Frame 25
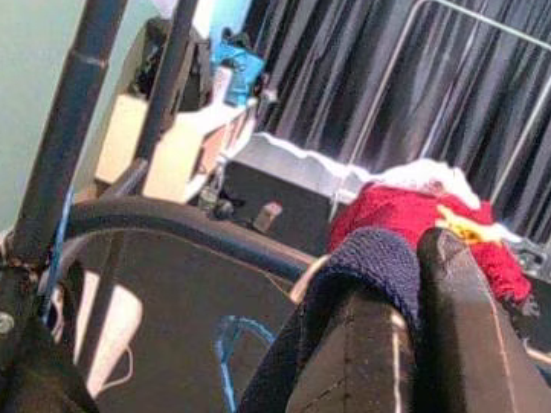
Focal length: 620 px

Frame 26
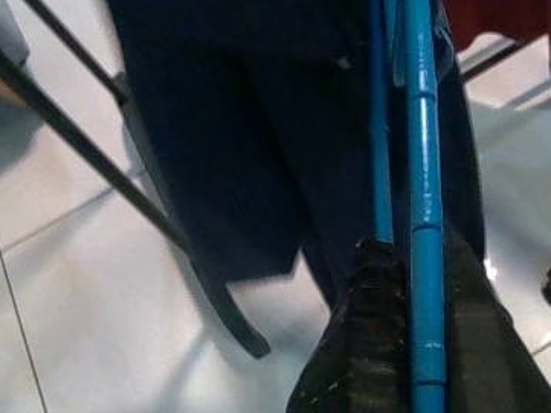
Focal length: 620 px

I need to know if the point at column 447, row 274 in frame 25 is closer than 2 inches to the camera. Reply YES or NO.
NO

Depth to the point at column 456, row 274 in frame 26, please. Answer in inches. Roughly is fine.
3

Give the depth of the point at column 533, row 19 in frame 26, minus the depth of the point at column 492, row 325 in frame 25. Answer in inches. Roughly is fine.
20

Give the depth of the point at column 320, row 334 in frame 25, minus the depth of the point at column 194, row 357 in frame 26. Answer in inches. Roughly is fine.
-30

